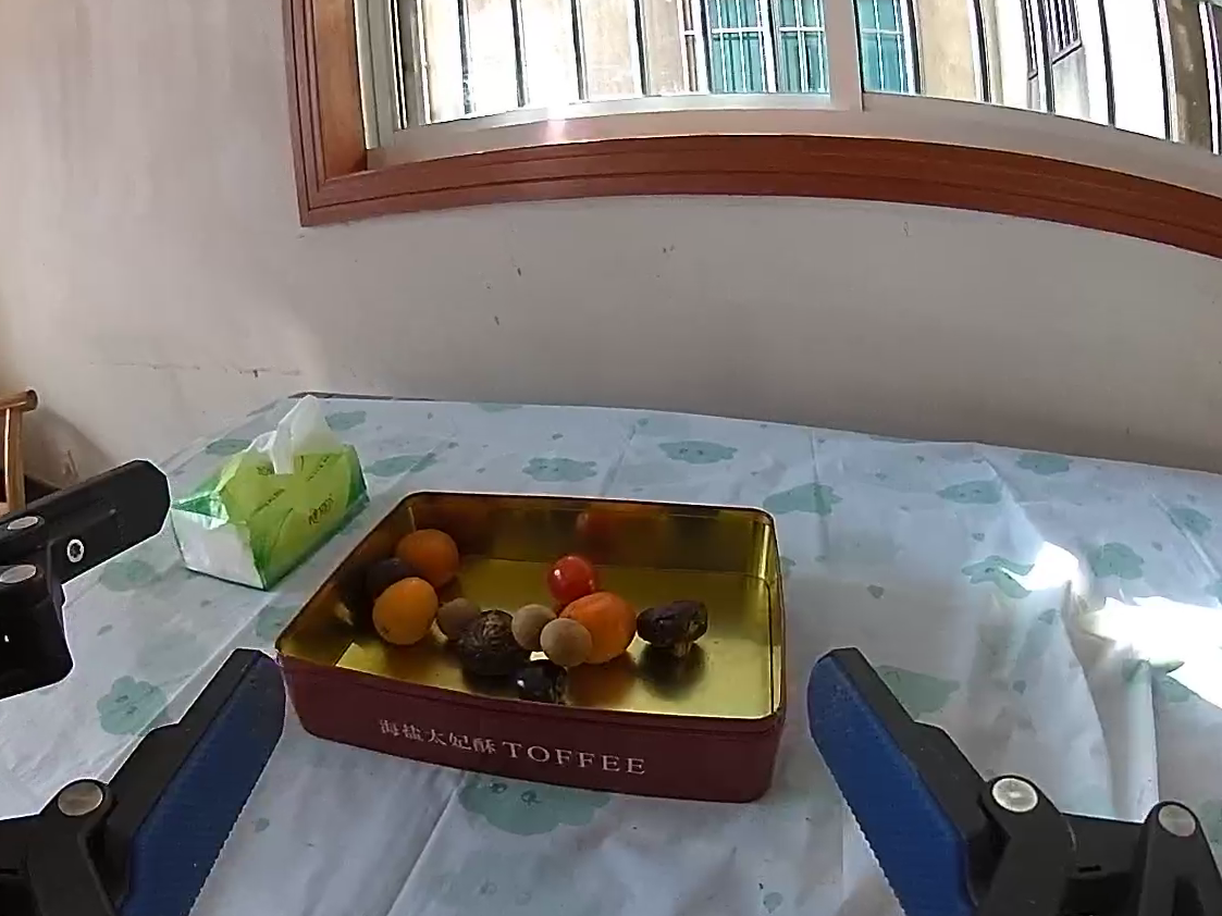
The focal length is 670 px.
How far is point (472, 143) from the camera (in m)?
0.85
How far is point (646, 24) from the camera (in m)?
0.80
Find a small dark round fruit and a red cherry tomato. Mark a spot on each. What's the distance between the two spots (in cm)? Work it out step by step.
Small dark round fruit: at (485, 647), depth ~ 33.5 cm
Red cherry tomato: at (570, 579), depth ~ 38.4 cm
Offset across the image ~ 5.3 cm
Depth offset = 38.4 - 33.5 = 4.9 cm
Distance = sqrt(offset across the image**2 + depth offset**2) = sqrt(5.3**2 + 4.9**2) = 7.2 cm
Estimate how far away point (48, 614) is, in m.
0.08
